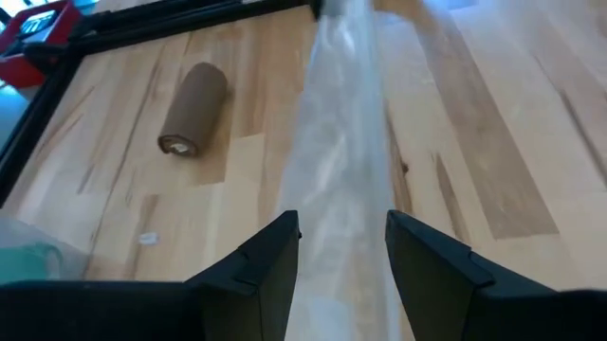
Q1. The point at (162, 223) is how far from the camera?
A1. Approx. 29.0 cm.

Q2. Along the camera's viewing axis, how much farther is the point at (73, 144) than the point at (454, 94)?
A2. Approx. 7.8 cm.

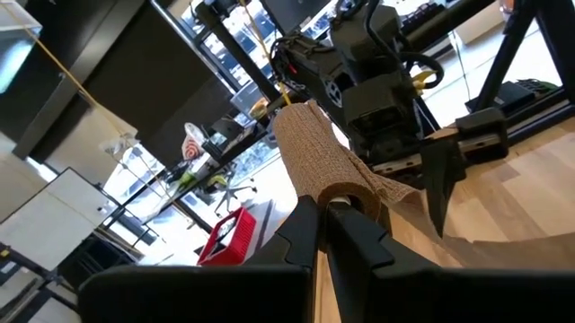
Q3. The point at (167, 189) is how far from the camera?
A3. Approx. 278.9 cm.

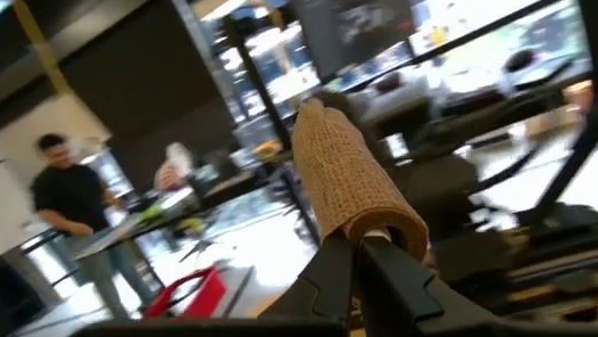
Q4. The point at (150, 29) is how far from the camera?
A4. Approx. 344.1 cm.

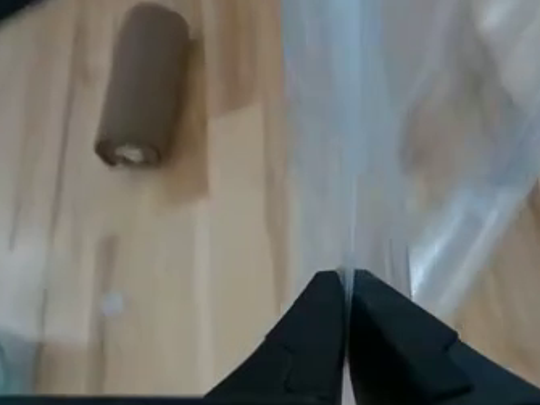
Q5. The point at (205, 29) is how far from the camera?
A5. Approx. 37.3 cm.

